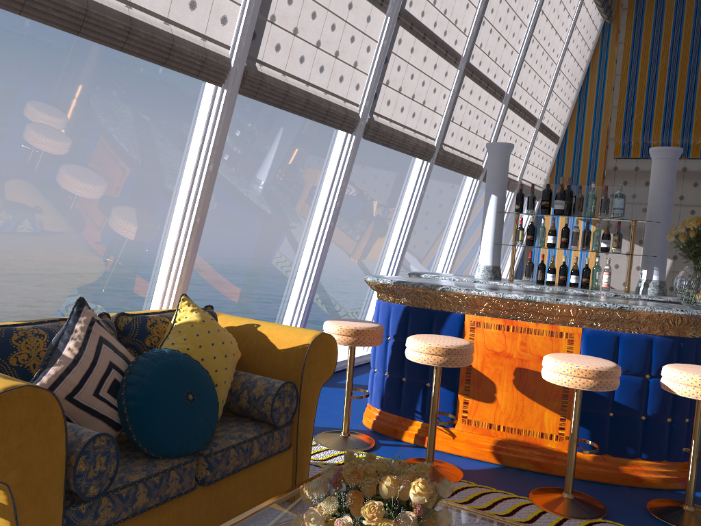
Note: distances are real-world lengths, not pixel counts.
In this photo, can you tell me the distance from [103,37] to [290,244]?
23.0 meters

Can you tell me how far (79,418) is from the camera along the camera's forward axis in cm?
218

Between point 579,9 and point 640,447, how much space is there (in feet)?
22.5

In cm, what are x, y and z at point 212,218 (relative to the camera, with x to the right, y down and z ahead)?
(-597, -203, 2398)

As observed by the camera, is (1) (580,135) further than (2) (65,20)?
Yes

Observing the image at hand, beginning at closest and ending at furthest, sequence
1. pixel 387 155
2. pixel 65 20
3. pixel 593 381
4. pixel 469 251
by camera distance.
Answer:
pixel 65 20
pixel 593 381
pixel 387 155
pixel 469 251

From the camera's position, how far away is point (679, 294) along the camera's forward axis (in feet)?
11.7

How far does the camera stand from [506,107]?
7.41 meters

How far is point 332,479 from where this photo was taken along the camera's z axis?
1821 millimetres

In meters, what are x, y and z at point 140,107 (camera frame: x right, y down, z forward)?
(-8.25, -5.98, 22.47)

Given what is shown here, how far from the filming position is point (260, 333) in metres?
3.10

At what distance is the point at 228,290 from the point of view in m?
24.8

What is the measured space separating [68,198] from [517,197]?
788 inches

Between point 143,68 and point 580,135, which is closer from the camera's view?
point 580,135

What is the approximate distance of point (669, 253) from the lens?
30.3 feet

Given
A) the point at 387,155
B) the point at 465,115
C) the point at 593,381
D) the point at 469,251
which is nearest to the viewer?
the point at 593,381

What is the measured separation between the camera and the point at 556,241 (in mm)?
4795

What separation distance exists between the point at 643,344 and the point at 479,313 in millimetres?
954

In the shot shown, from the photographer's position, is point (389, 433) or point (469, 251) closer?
point (389, 433)

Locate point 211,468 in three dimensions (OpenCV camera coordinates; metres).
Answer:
(-0.61, 0.80, 2.43)

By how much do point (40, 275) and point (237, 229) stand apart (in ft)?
23.7

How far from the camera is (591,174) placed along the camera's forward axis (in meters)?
9.75

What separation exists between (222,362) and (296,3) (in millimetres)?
2427
